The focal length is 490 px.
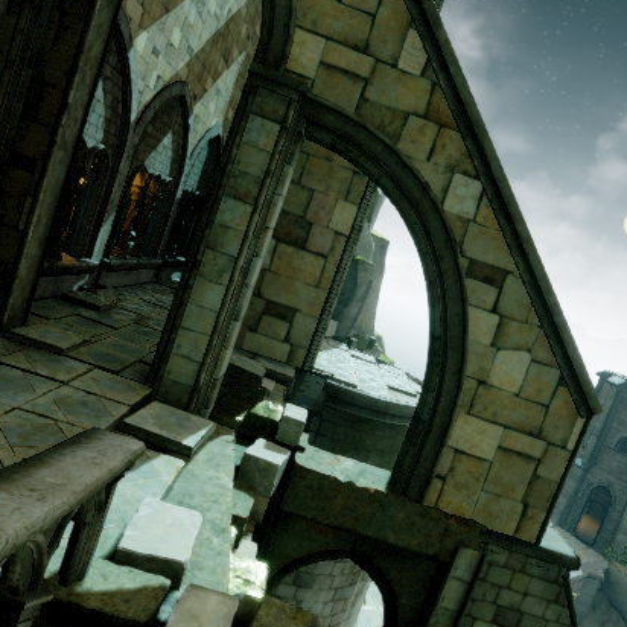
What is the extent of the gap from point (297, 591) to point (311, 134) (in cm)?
1085

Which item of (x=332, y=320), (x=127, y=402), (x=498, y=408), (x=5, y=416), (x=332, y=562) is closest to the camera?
(x=5, y=416)

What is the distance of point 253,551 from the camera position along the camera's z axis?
234 inches

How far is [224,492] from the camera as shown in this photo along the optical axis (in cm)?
567

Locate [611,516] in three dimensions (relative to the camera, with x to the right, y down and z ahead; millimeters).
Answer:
(17197, 11711, 26813)

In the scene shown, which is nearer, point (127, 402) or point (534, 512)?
point (127, 402)

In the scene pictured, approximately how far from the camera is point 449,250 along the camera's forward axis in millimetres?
6734

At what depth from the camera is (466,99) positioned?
6.34 metres

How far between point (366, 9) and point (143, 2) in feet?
18.4

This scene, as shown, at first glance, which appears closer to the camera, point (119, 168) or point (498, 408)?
point (498, 408)

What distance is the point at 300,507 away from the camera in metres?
7.17

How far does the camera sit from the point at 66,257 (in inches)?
411

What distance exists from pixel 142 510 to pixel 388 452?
29.0ft

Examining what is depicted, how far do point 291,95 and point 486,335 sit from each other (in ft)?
13.9

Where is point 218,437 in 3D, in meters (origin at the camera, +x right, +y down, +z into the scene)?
(-1.31, 1.75, 7.02)

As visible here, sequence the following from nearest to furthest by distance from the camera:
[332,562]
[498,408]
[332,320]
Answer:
1. [498,408]
2. [332,562]
3. [332,320]

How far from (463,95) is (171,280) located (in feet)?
41.2

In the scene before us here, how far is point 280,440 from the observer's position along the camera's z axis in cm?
748

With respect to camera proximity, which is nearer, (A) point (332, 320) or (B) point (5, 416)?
(B) point (5, 416)

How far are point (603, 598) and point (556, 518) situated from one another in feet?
15.0

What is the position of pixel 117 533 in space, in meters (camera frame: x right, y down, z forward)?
(-1.55, 1.77, 4.07)

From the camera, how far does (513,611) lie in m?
7.31

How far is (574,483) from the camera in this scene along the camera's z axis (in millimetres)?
28487
